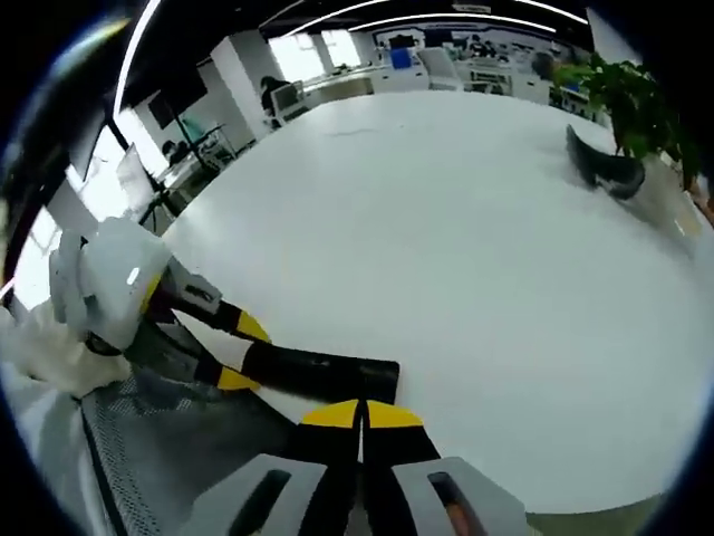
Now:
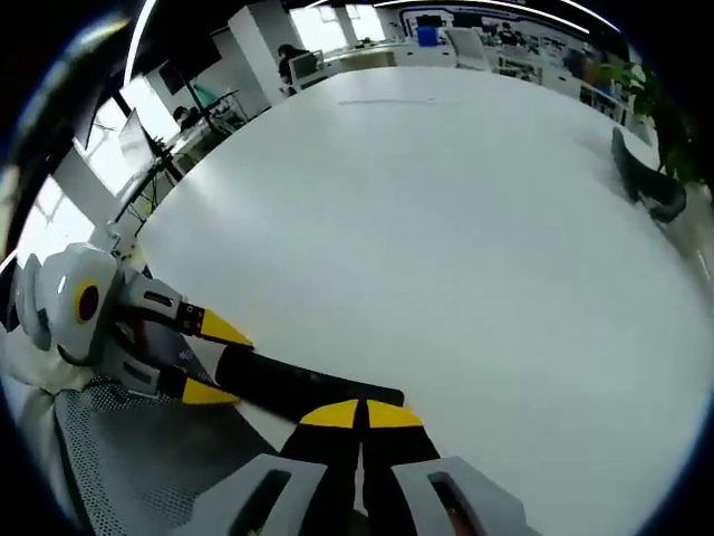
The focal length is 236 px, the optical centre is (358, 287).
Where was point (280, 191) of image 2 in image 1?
[280, 216]
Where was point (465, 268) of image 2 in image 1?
[439, 259]
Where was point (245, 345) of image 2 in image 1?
[266, 342]
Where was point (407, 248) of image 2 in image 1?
[391, 250]
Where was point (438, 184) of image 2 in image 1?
[413, 198]
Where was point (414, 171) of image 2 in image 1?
[393, 189]
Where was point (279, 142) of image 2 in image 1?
[273, 173]
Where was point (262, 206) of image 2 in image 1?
[266, 229]
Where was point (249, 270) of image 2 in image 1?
[261, 282]
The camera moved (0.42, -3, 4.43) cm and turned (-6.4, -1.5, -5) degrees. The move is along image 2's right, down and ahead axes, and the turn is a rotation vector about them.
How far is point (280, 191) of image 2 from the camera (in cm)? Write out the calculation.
Match in image 1: (280, 216)
Lens distortion: too large to triangulate
Depth by eye: about 29.0 cm
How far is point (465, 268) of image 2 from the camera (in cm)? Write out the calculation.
Match in image 1: (439, 259)
Lens distortion: too large to triangulate
Depth by eye: about 16.8 cm
